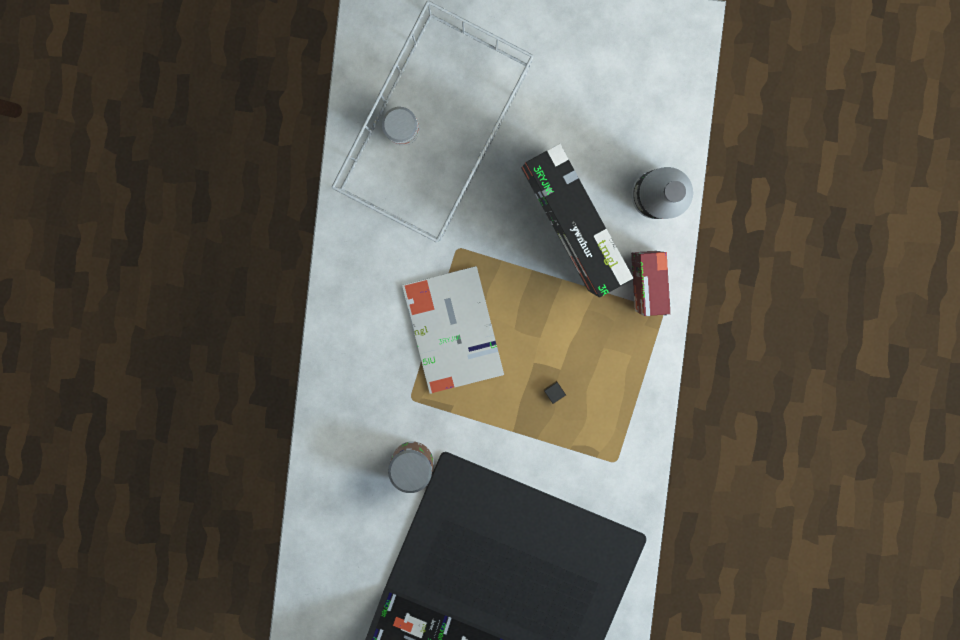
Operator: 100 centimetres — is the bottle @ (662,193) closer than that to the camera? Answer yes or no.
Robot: no
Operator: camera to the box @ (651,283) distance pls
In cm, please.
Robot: roughly 285 centimetres
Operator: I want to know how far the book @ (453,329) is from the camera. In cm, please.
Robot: roughly 300 centimetres
